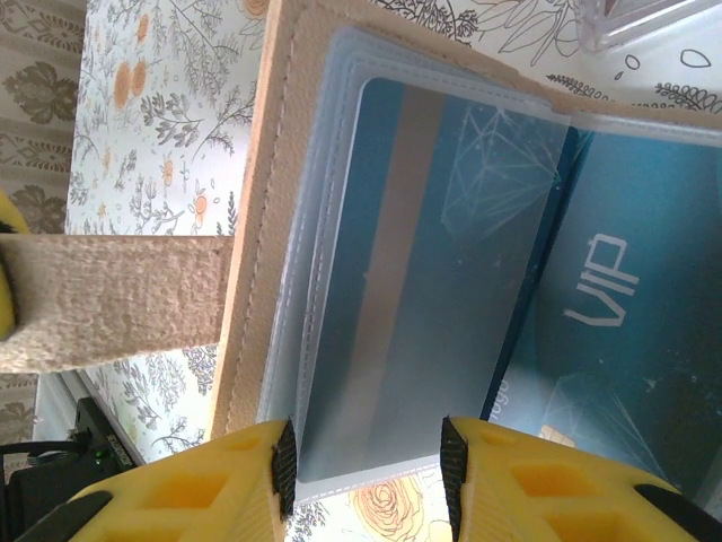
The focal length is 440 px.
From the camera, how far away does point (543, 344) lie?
110 mm

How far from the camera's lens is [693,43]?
0.103 meters

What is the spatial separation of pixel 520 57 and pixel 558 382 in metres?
0.095

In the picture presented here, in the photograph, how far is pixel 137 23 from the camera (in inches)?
14.02

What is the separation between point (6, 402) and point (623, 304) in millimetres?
712

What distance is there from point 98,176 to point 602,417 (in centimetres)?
45.6

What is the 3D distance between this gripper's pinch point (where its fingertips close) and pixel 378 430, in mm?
5

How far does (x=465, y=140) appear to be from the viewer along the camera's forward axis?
0.082 meters

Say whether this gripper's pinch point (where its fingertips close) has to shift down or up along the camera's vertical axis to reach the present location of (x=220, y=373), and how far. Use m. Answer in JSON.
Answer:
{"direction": "up", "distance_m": 0.018}

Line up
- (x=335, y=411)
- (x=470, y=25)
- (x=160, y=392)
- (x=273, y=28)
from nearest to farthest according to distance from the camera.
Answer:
(x=273, y=28), (x=335, y=411), (x=470, y=25), (x=160, y=392)

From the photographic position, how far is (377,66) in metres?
0.068

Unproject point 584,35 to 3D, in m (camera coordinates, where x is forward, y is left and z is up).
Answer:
(0.119, -0.060, 0.064)

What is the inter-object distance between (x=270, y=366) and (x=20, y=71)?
0.601 metres

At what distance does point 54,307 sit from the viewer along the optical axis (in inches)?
2.54

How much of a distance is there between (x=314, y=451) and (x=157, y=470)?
0.031 meters

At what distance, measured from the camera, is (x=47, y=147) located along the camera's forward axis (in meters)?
0.522

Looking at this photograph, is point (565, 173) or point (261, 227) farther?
point (565, 173)

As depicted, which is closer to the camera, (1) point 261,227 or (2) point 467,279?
(1) point 261,227

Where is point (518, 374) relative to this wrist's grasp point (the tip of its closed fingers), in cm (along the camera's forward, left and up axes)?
(2.2, -3.9, 0.8)

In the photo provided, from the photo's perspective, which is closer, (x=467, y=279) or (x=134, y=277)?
(x=134, y=277)

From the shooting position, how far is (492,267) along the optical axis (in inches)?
3.93

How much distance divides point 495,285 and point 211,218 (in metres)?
0.202

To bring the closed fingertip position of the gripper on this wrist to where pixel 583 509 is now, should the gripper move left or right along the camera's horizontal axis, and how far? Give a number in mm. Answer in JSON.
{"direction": "right", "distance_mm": 28}

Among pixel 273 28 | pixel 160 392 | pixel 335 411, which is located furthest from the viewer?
pixel 160 392

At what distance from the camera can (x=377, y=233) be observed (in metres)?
0.078

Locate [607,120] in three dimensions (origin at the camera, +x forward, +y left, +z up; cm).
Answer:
(9.9, -5.5, 3.4)

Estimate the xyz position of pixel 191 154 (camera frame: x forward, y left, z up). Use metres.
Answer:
(0.281, 0.111, 0.075)
